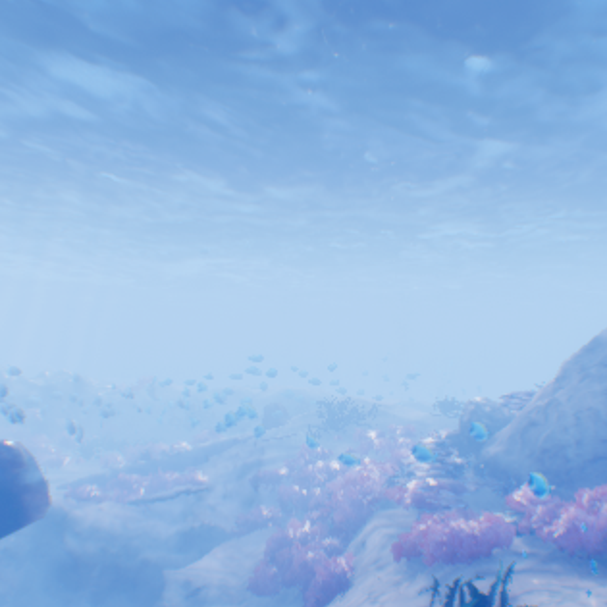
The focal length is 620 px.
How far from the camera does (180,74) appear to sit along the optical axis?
17643 millimetres

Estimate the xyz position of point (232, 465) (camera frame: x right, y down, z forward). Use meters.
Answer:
(-2.81, 6.58, 24.34)

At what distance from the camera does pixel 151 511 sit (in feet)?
70.4

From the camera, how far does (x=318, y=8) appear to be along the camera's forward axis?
14176 millimetres

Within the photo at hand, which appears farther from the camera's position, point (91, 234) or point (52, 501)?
point (91, 234)

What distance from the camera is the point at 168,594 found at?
14.9 metres

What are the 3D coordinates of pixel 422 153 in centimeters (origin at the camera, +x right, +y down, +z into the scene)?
(451, -545, 2342)

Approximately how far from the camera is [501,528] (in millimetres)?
10299

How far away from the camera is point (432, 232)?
3788 centimetres

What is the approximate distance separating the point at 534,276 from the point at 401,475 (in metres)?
44.4

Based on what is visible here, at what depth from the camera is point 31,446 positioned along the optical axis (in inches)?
1142

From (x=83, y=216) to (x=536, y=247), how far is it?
2902 centimetres

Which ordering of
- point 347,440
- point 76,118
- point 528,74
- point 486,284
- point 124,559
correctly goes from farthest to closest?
point 486,284
point 347,440
point 76,118
point 124,559
point 528,74

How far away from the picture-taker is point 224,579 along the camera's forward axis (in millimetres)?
15763

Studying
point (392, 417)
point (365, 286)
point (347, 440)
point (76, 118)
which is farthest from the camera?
point (365, 286)

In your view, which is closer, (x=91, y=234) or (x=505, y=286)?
(x=91, y=234)

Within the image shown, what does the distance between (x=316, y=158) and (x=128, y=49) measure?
955 centimetres

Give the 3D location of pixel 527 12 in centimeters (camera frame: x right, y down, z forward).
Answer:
(491, -624, 1395)

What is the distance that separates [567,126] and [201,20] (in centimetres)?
1216

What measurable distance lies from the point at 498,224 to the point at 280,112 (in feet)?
63.2

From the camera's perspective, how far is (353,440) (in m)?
25.1

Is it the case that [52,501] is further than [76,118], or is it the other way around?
[76,118]

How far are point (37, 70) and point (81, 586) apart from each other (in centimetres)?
1462
